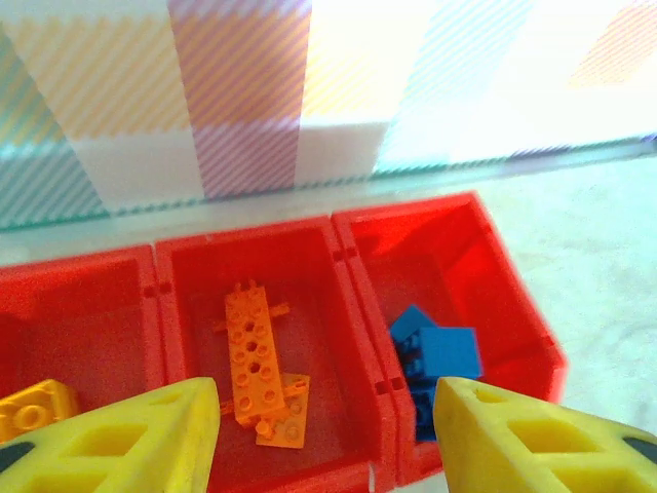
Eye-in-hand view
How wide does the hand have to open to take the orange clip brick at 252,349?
3.1cm
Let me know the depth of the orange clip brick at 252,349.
28.2cm
